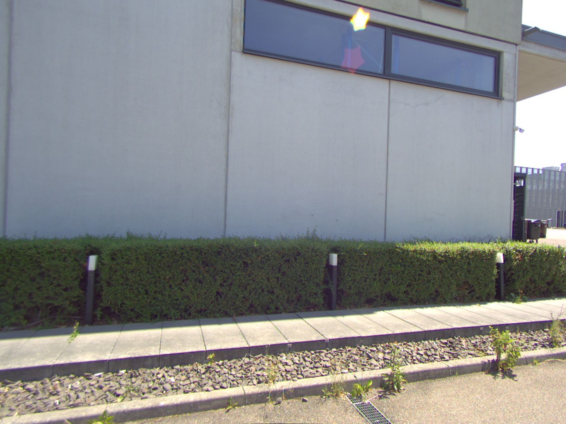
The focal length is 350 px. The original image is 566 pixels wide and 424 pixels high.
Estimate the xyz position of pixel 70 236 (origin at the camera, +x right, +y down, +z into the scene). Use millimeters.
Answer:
(-2890, 315, 4746)

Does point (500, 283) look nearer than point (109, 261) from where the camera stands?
No

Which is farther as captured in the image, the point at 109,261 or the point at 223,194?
the point at 223,194

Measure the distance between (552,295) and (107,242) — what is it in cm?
705

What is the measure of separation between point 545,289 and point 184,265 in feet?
20.0

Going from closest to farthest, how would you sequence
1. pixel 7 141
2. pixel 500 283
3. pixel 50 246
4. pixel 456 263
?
pixel 50 246 → pixel 7 141 → pixel 456 263 → pixel 500 283

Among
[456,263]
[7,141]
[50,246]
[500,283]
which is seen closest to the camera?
[50,246]

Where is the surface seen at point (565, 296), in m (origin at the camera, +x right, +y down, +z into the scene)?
(4.77, 1.37, 5.85)

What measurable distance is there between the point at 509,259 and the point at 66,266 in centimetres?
634

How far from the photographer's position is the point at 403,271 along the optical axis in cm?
500

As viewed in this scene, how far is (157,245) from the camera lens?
402 cm

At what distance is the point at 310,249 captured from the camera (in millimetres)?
4562

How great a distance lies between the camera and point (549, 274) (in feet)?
19.6

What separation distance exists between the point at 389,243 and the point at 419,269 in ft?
3.15

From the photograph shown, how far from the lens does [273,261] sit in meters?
4.38

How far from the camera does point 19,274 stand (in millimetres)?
3551

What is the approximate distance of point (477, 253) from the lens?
5.41 meters

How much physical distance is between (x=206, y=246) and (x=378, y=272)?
242 cm

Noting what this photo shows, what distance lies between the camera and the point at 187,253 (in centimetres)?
406

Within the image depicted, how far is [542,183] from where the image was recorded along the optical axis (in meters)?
56.8

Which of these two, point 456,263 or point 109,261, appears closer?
point 109,261

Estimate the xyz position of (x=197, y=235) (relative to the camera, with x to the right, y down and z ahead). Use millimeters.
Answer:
(-1295, 349, 5286)

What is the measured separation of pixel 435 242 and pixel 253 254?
3.00 meters
